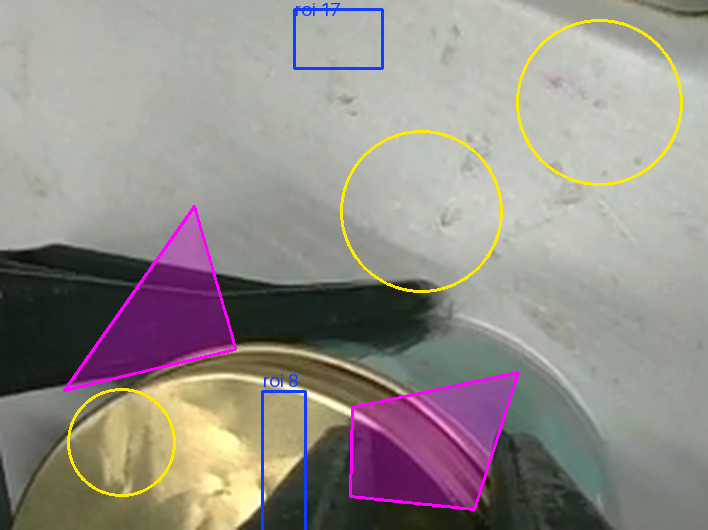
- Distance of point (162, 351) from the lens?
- 181 millimetres
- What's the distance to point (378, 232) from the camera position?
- 217 millimetres
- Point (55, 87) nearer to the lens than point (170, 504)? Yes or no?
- No
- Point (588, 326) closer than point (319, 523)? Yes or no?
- No
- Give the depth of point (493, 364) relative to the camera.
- 207 millimetres
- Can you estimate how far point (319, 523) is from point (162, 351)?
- 77 millimetres
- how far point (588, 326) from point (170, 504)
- 82 millimetres
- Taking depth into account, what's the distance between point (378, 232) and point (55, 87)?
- 75 millimetres
